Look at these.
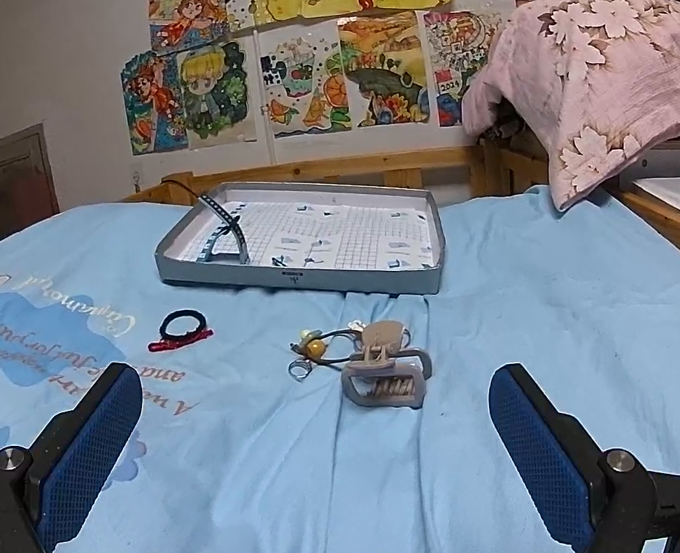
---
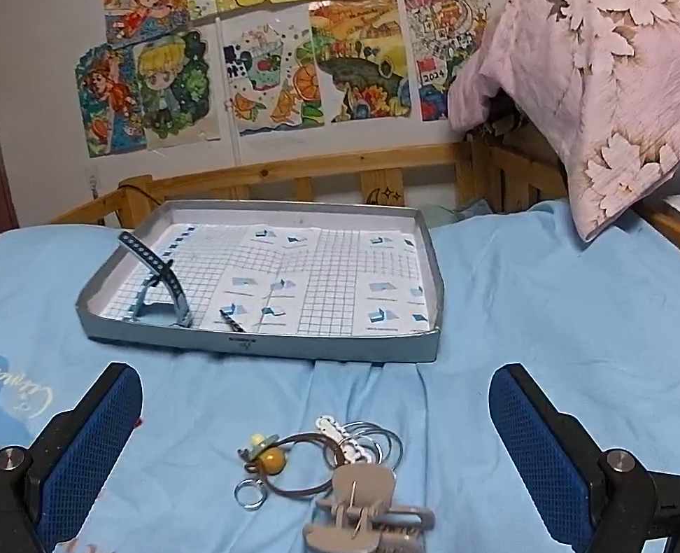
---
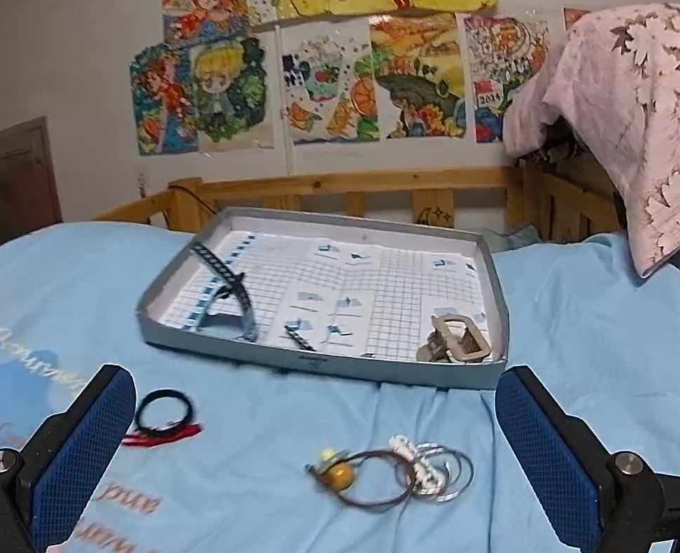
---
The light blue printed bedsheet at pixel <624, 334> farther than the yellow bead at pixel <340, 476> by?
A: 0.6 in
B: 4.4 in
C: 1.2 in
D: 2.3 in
D
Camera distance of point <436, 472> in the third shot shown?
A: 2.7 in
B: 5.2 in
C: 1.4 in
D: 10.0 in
D
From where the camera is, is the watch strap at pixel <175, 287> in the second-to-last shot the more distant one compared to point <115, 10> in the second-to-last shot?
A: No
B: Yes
A
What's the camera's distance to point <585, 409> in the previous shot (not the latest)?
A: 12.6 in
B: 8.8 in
B
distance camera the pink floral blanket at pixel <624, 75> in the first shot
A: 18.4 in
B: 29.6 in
A
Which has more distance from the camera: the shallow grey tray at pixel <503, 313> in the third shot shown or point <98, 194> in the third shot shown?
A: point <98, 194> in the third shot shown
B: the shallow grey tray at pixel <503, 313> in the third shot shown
A
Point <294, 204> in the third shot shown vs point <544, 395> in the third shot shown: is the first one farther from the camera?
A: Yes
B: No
A
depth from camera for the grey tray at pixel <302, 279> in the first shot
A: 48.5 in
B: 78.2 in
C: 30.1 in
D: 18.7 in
D
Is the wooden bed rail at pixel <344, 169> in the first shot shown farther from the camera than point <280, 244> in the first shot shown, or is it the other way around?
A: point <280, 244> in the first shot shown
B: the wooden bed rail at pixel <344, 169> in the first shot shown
B
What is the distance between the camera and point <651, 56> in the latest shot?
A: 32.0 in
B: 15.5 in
B
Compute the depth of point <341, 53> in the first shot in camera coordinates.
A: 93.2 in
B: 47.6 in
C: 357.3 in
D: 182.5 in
B
